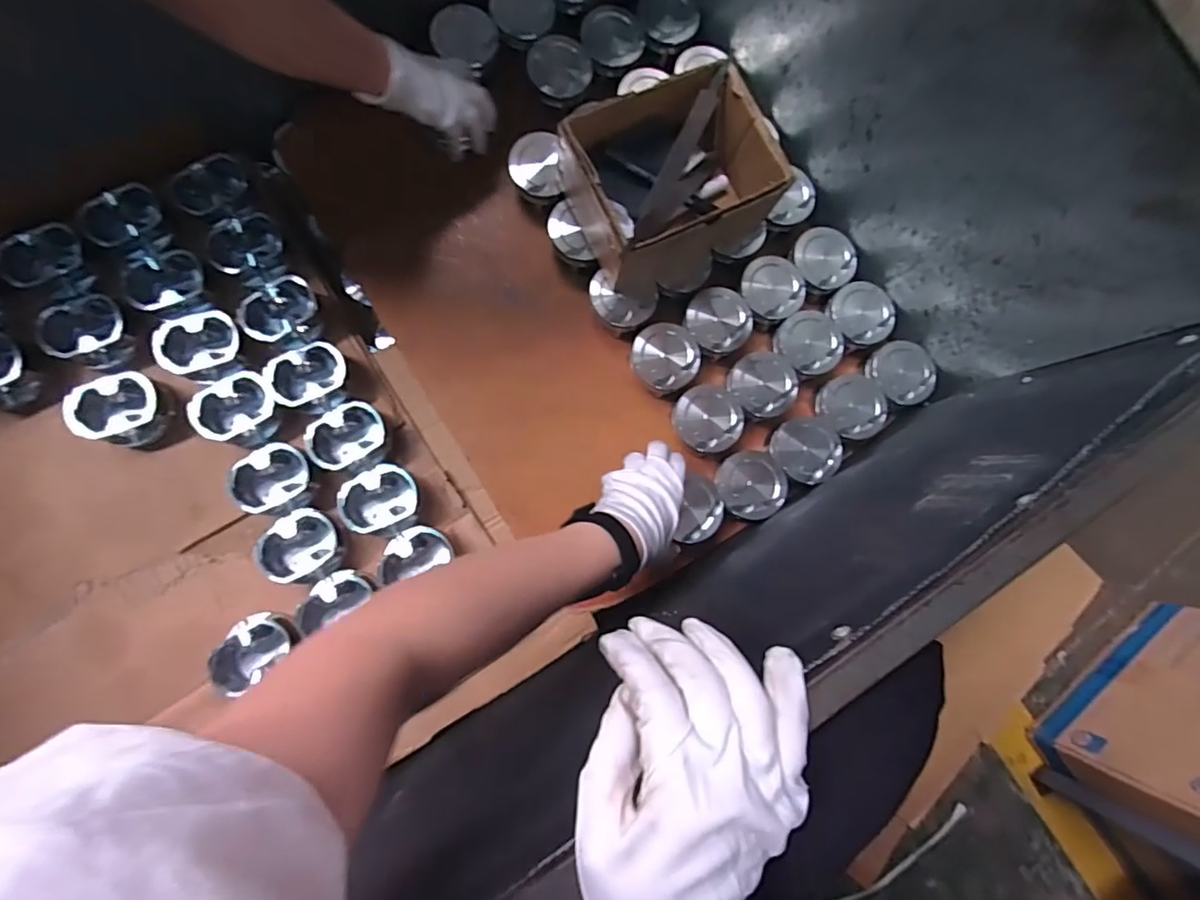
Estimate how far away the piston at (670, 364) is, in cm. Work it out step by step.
Opposite edges: (665, 322), (665, 396)
Real span ≈ 8.3 cm
Span in pixels = 396 − 322 = 74 px
Focal length ≈ 560 px
Distance = focal length × real span ÷ span in pixels = 560 × 8.3 ÷ 74 = 62.8 cm
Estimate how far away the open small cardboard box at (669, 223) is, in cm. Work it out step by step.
Opposite edges: (578, 224), (770, 128)
Real span ≈ 22.7 cm
Span in pixels = √((770 − 578)² + (224 − 128)²) = 215 px
Distance = focal length × real span ÷ span in pixels = 560 × 22.7 ÷ 215 = 59.1 cm
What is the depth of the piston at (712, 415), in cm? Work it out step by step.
Opposite edges: (671, 419), (745, 419)
Real span ≈ 8.3 cm
Span in pixels = 745 − 671 = 74 px
Distance = focal length × real span ÷ span in pixels = 560 × 8.3 ÷ 74 = 62.8 cm
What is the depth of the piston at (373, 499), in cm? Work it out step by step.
Opposite edges: (336, 499), (420, 499)
Real span ≈ 8.8 cm
Span in pixels = 420 − 336 = 84 px
Distance = focal length × real span ÷ span in pixels = 560 × 8.8 ÷ 84 = 58.7 cm
